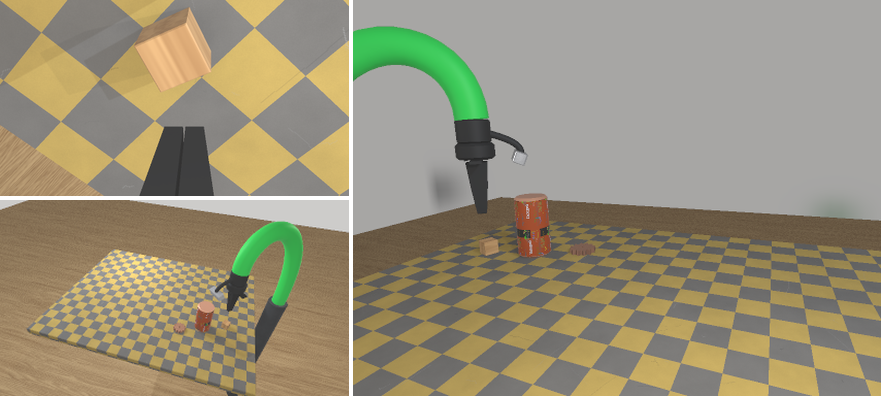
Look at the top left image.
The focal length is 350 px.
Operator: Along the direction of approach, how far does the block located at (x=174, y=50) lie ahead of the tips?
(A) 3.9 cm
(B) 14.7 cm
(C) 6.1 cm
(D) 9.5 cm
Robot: C
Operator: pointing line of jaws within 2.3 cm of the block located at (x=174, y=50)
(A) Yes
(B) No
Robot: A
